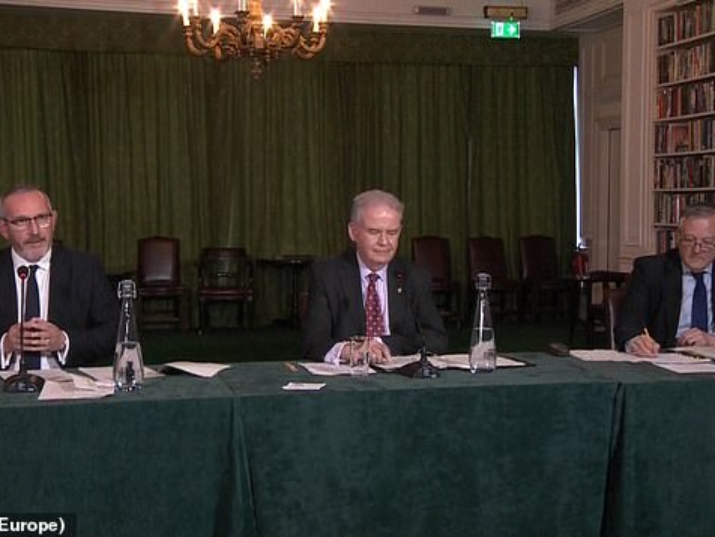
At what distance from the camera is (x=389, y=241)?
412cm

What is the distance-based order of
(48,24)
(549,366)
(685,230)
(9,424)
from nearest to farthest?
(9,424), (549,366), (685,230), (48,24)

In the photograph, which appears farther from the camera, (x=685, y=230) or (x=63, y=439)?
(x=685, y=230)

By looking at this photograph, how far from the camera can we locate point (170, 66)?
10783 mm

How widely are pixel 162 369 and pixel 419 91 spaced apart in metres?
8.51

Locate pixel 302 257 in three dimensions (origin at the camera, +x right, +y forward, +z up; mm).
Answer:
(-578, 10508, 111)

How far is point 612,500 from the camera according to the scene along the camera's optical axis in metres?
3.17

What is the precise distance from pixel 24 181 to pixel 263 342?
310 centimetres

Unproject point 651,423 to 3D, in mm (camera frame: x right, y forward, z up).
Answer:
(935, 3161, -493)

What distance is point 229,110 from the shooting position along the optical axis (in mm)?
10987

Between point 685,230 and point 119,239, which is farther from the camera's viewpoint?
point 119,239

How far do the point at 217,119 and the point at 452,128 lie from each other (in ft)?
8.96

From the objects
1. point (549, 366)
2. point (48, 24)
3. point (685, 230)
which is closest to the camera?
point (549, 366)

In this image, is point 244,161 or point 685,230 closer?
point 685,230

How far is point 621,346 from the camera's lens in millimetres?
4459

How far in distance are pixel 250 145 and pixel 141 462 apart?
846cm

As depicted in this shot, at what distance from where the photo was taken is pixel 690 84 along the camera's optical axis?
8.67m

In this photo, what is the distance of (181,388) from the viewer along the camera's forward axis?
3.09 metres

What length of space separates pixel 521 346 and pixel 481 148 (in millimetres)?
3128

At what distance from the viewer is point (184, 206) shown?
36.0 ft

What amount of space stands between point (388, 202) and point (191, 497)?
5.37ft

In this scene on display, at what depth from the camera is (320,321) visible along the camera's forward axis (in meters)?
4.16

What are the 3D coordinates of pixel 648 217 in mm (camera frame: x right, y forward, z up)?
(2707, 9241, 476)
